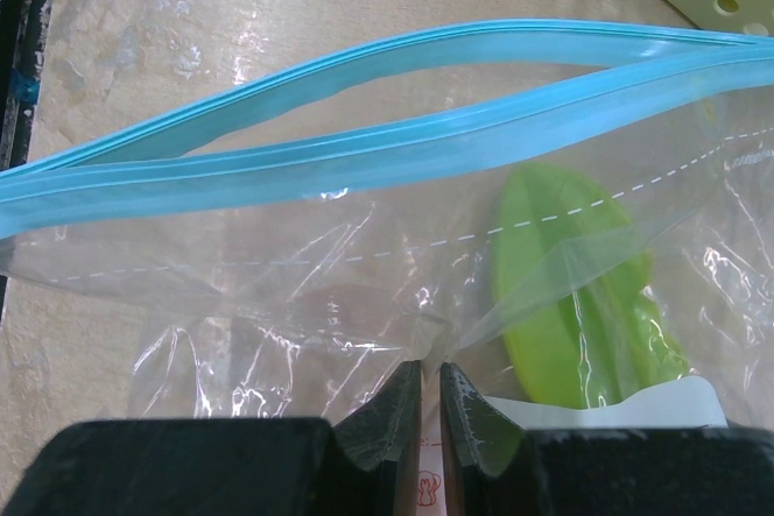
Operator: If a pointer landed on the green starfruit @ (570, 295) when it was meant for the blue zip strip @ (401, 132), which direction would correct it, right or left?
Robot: left
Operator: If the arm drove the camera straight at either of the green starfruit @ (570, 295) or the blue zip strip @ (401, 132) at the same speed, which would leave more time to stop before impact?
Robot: the green starfruit
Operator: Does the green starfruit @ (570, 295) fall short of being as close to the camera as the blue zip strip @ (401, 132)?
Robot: yes
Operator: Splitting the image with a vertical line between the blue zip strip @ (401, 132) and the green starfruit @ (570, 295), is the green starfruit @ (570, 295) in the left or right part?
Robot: right
